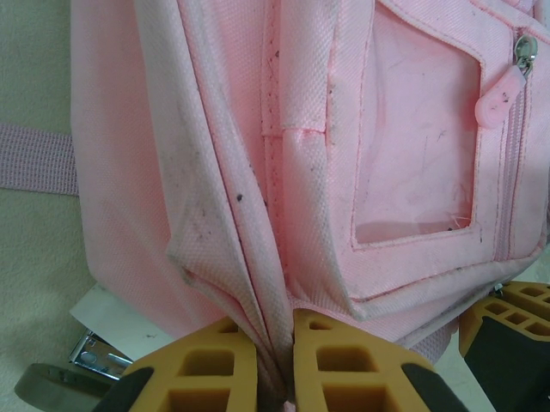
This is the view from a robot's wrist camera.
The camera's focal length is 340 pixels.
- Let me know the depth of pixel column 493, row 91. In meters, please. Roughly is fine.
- approximately 0.17 m
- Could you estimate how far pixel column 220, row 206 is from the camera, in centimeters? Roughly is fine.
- approximately 8 cm
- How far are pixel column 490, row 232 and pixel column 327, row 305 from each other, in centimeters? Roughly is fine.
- approximately 13 cm
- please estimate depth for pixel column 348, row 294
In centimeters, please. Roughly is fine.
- approximately 10 cm
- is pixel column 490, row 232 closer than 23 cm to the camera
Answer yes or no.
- yes
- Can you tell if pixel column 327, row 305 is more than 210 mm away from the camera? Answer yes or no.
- no
